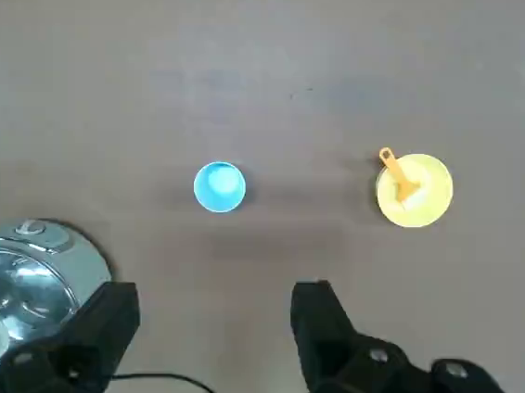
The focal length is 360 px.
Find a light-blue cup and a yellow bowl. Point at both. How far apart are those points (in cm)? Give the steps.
Light-blue cup: pixel (218, 186), depth ≈ 60.3 cm
Yellow bowl: pixel (428, 203), depth ≈ 58.8 cm
Gap across the image ≈ 34.9 cm
Depth gap = 60.3 - 58.8 = 1.5 cm
Distance = √(gap across the image² + depth gap²) = √(34.9² + 1.5²) = 34.9 cm
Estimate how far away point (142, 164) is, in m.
0.61
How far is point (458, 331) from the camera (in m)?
0.64
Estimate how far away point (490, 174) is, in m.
0.60
